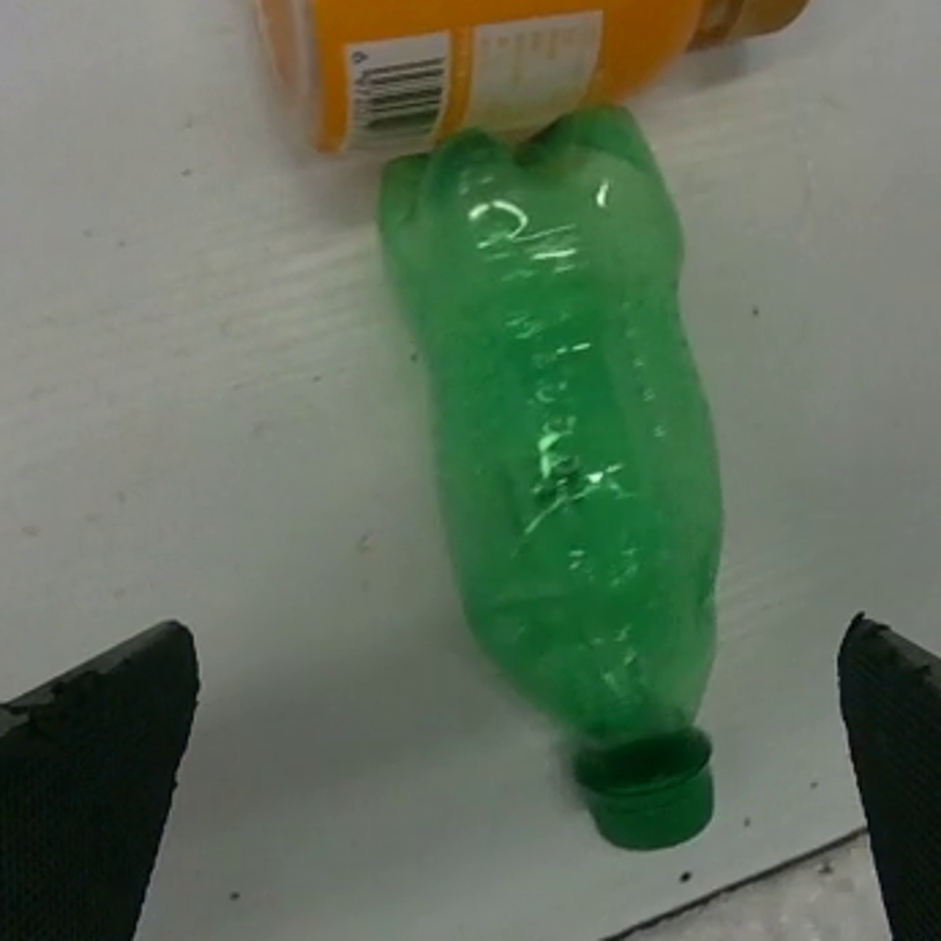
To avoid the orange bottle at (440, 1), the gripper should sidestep right.
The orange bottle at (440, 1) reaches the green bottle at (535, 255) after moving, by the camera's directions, 0.017 meters to the right, 0.042 meters down and 0.015 meters forward.
